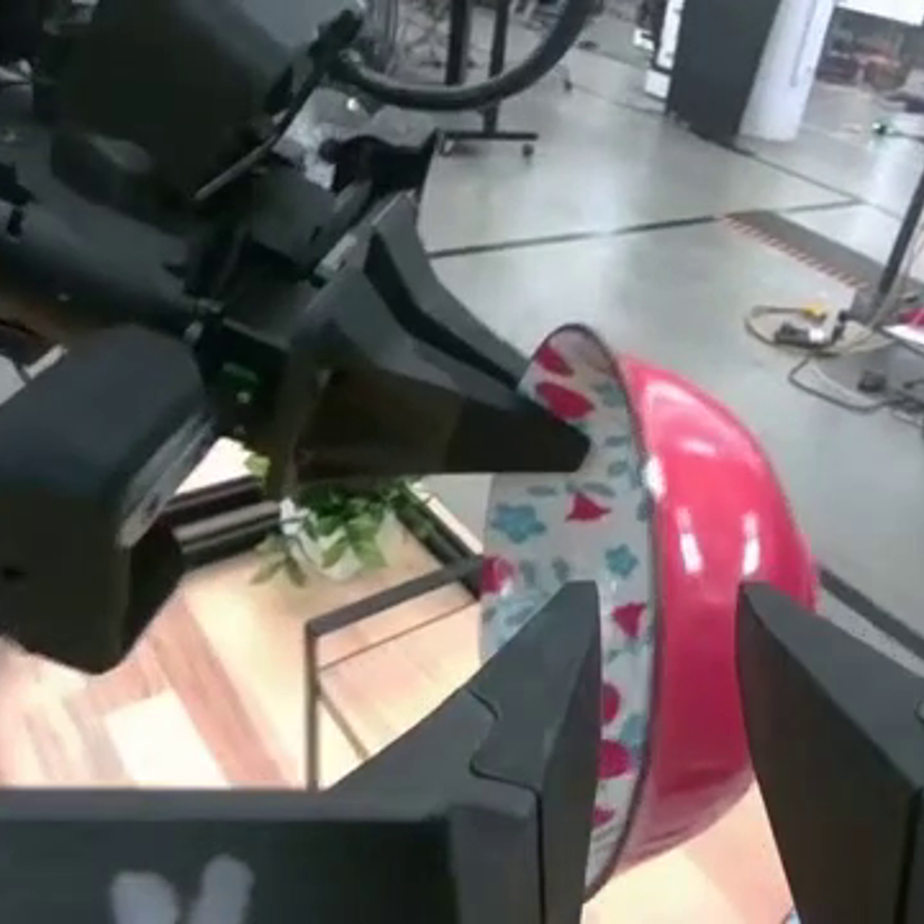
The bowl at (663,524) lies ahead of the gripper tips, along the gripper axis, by 3 centimeters.
